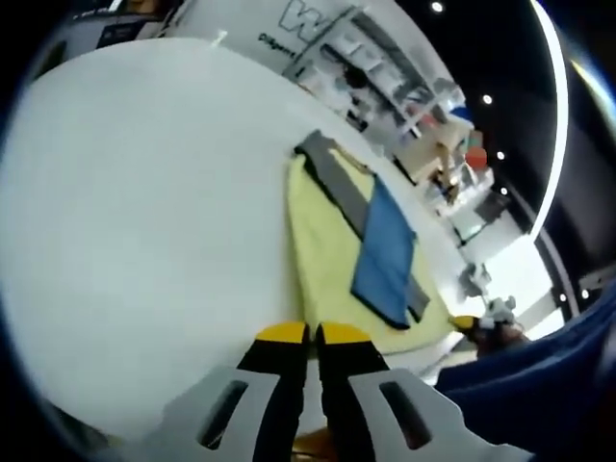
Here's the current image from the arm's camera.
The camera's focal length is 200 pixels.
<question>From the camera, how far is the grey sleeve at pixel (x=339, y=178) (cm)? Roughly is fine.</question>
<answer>32 cm, roughly.</answer>
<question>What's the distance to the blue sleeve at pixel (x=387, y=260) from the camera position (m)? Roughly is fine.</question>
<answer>Somewhere near 0.27 m.</answer>
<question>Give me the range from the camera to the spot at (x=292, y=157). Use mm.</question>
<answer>Depth: 268 mm.</answer>
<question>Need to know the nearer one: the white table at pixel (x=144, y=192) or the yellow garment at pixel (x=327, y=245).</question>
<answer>Should be the white table.</answer>
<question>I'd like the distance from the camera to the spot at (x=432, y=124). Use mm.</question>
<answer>About 2627 mm from the camera.</answer>
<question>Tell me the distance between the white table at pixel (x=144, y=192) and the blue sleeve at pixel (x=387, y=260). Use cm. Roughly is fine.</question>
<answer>Around 28 cm.</answer>
